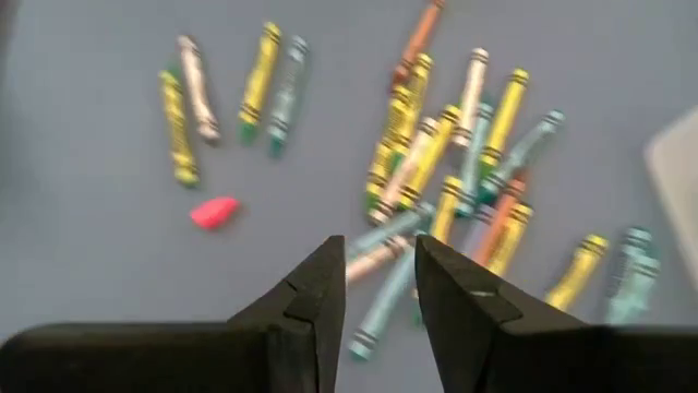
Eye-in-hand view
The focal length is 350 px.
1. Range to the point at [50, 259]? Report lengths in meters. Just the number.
0.206
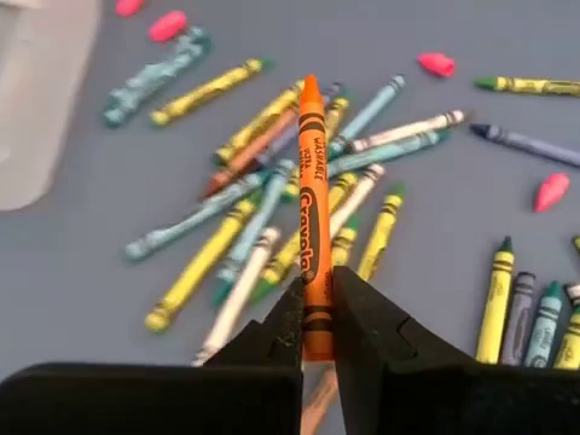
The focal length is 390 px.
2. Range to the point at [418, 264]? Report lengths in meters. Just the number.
0.210
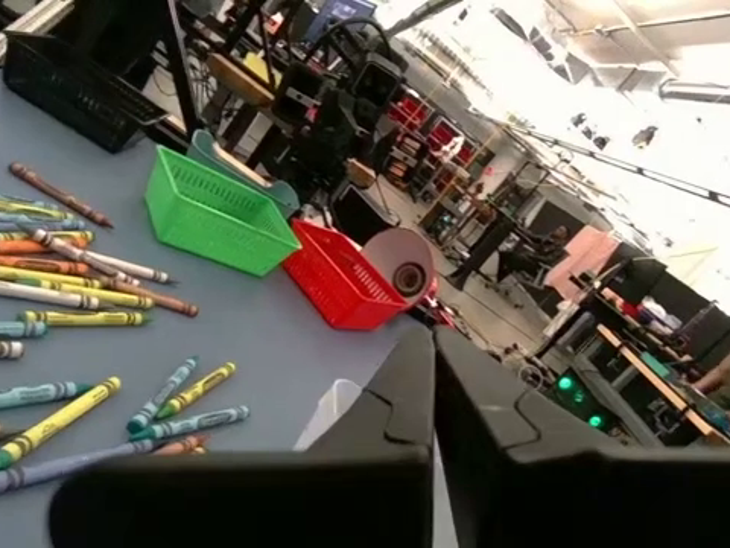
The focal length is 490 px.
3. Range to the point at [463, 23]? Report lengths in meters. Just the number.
3.862
